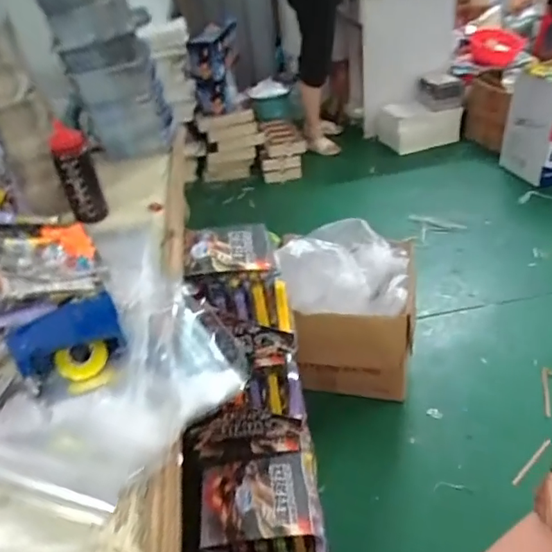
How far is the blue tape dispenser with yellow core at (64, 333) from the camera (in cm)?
63.1
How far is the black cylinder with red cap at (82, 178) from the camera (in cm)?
92.3
